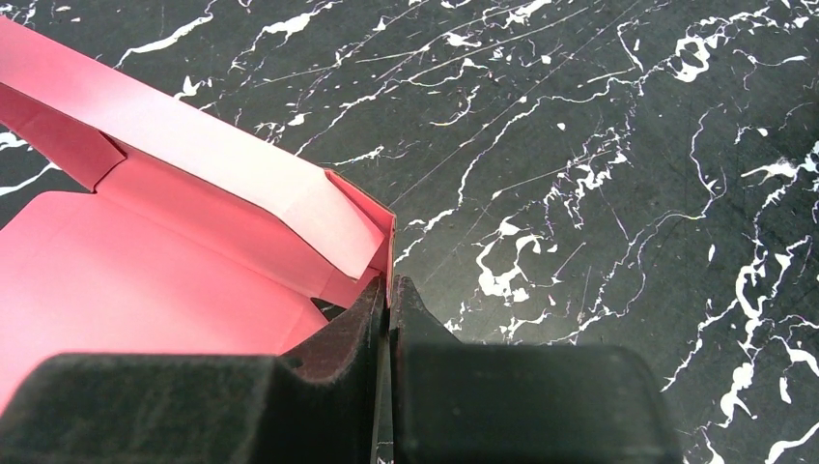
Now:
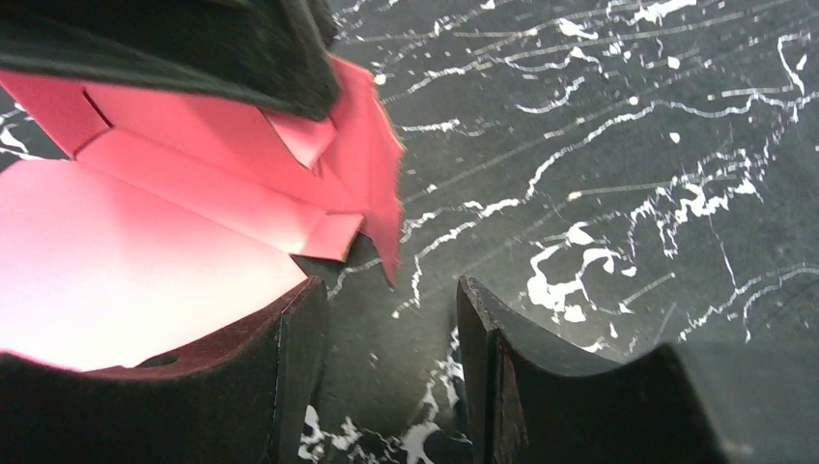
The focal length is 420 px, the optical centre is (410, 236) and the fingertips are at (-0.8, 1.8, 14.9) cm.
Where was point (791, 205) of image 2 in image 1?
[652, 166]
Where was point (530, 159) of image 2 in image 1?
[453, 169]
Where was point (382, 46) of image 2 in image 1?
[292, 85]
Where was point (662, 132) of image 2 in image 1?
[551, 124]
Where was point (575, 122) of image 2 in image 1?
[481, 128]
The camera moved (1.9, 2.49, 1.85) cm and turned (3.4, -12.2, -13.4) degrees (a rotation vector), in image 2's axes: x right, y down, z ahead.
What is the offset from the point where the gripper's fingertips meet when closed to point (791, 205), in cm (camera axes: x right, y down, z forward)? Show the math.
Same point in image 1: (652, 166)
Lens distortion: small
Corrected for the turn = (652, 166) rotated by (-3.4, 12.2, 13.4) degrees = (797, 261)
Parallax in y = 261 - 205 = 56 px
Pixels from centre = 261 - 236 = 25 px
Depth = (focal length × move down - pixels from centre × move ahead) / parallax = (420 × 2.49 - 25 × 1.85) / 56 = (1045.8 - 46.25) / 56 = 999.55 / 56 = 17.8 cm
Right of the camera ≈ 16.4 cm
Down from the camera ≈ -1.3 cm
Offset = (right, down, depth) - fingertips = (16.4, -1.3, 17.8) - (-0.8, 1.8, 14.9) = (17.2, -3.1, 2.9) cm
Between the fingers? no
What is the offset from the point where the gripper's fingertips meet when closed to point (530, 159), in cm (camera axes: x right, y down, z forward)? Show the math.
Same point in image 1: (453, 169)
Lens distortion: small
Corrected for the turn = (453, 169) rotated by (-3.4, 12.2, 13.4) degrees = (558, 215)
Parallax in y = 215 - 159 = 56 px
Pixels from centre = 215 - 236 = -21 px
Depth = (focal length × move down - pixels from centre × move ahead) / parallax = (420 × 2.49 - (-21) × 1.85) / 56 = (1045.8 - (-38.85)) / 56 = 1084.65 / 56 = 19.4 cm
Right of the camera = (x - centre x) × depth / focal length = (530 - 410) × 19.4 / 420 = 5.5 cm
Down from the camera = (y - centre y) × depth / focal length = (159 - 236) × 19.4 / 420 = -3.6 cm
Offset = (right, down, depth) - fingertips = (5.5, -3.6, 19.4) - (-0.8, 1.8, 14.9) = (6.3, -5.4, 4.5) cm
Between the fingers? no
